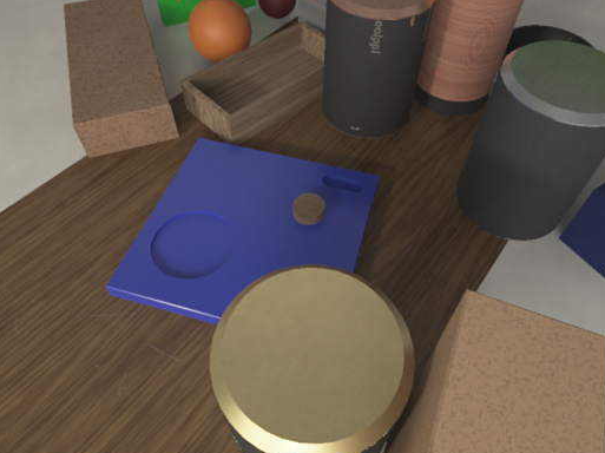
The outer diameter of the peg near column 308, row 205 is 0.022 m.
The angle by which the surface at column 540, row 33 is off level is 76 deg.
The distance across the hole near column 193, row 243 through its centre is 0.054 m.
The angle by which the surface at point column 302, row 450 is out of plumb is 46 deg.
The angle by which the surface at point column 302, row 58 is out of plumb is 89 deg.
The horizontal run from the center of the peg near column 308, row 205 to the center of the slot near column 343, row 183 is 0.037 m.
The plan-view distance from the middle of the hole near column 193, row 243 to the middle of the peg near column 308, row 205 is 0.080 m.
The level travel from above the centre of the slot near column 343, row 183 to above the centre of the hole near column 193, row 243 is 0.113 m.
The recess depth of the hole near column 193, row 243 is 0.003 m.
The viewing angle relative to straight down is 37 deg.
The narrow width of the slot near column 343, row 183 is 0.012 m.
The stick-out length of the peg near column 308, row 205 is 0.008 m.
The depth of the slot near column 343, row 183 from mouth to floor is 0.004 m.
